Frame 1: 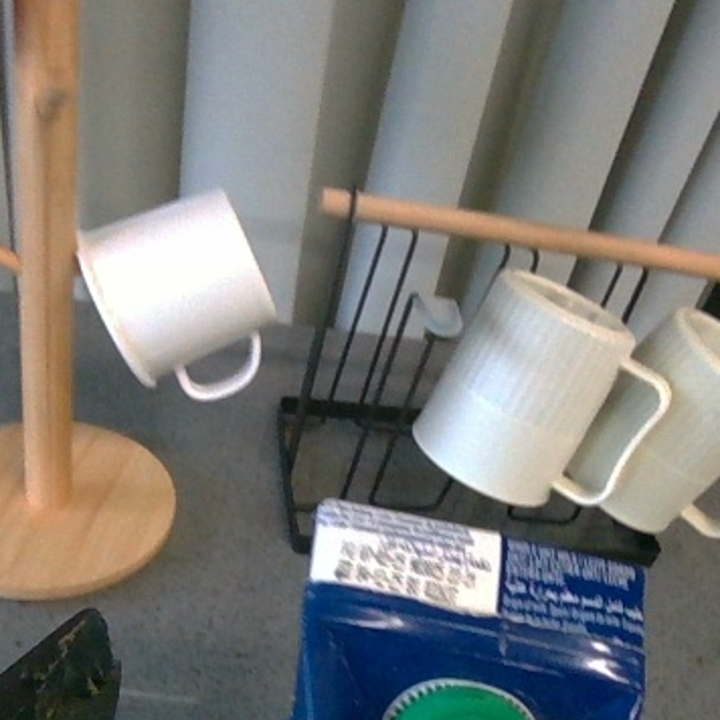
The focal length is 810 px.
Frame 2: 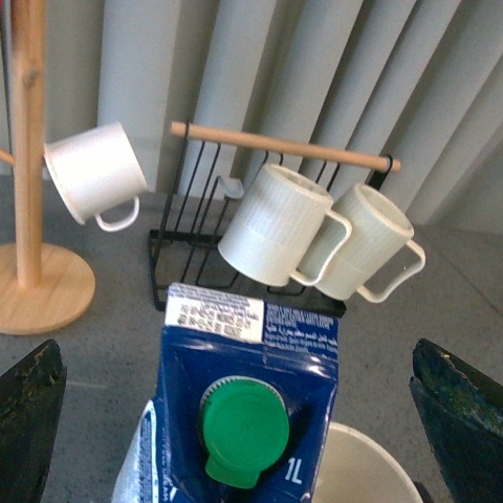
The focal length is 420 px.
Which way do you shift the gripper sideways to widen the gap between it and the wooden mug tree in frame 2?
right
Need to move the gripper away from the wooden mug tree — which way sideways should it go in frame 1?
right
